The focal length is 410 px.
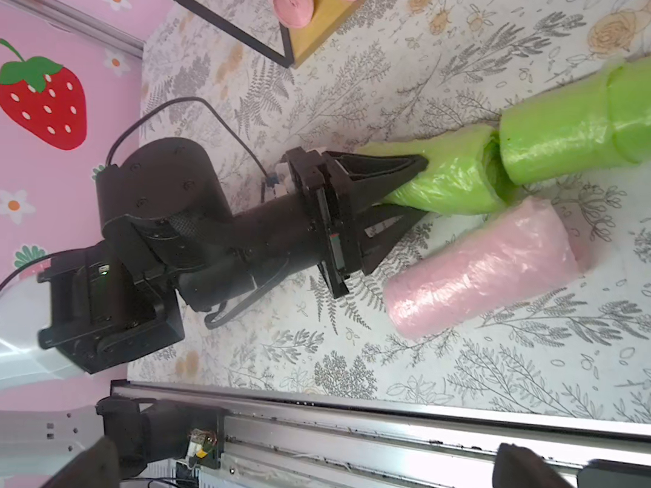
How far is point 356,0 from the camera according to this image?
45.5cm

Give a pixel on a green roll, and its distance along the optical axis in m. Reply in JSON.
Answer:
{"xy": [452, 173], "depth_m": 0.301}

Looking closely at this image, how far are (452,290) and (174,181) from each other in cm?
20.4

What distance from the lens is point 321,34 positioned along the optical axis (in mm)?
487

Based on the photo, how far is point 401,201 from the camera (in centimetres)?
32.9

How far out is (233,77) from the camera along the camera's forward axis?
0.632 m

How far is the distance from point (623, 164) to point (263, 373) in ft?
1.309

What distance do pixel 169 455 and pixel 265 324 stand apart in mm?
220

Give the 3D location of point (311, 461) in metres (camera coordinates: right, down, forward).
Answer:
(-0.016, 0.213, 0.428)

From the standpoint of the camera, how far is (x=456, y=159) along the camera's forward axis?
300 mm

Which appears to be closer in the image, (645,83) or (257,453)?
(645,83)

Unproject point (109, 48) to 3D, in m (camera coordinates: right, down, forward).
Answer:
(-0.514, -0.432, 0.932)

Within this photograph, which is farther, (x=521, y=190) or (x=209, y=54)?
(x=209, y=54)

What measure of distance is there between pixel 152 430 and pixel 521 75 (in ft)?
1.836

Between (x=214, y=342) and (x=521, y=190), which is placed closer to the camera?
(x=521, y=190)

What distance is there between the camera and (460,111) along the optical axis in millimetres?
363

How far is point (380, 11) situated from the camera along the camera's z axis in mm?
442

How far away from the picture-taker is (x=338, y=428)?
416 millimetres
